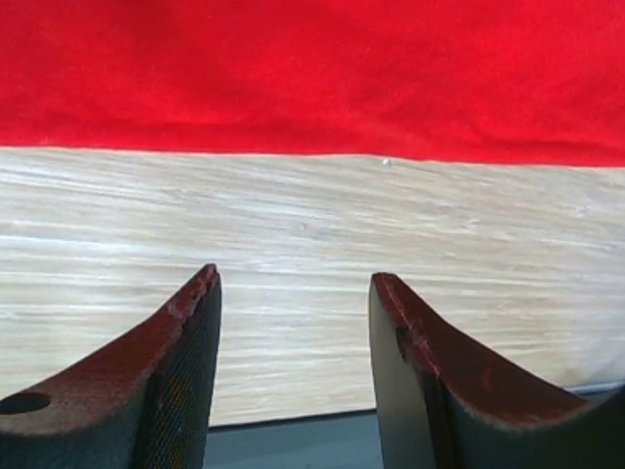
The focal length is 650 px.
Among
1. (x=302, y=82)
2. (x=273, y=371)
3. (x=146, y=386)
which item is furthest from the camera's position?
(x=273, y=371)

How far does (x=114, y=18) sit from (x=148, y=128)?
1.48 inches

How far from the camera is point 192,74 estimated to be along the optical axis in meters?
0.186

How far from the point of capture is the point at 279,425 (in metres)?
0.401

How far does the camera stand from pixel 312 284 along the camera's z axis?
30.1 cm

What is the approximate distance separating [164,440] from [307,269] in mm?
209

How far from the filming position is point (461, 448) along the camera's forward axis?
66 millimetres

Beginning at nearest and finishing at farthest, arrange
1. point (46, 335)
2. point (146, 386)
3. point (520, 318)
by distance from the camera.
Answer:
point (146, 386), point (46, 335), point (520, 318)

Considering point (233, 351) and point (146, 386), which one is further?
point (233, 351)

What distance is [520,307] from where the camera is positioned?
0.416m

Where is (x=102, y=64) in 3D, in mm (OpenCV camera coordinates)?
(-57, -46, 172)

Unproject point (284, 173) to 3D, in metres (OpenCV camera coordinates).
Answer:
(-0.010, -0.023, 0.240)

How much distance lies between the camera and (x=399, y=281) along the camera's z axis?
0.135 meters

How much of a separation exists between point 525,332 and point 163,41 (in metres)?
0.355

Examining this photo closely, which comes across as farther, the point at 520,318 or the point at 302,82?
the point at 520,318

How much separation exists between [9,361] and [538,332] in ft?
1.137

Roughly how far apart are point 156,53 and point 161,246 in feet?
0.289

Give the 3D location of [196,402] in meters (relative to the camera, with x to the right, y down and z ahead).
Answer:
(-0.019, 0.028, 0.109)

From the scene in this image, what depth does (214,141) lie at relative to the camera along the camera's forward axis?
206 mm

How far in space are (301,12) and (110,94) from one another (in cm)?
6.0

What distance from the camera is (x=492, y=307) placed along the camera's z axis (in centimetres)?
39.9

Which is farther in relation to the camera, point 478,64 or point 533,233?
point 533,233

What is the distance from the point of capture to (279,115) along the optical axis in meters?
0.210
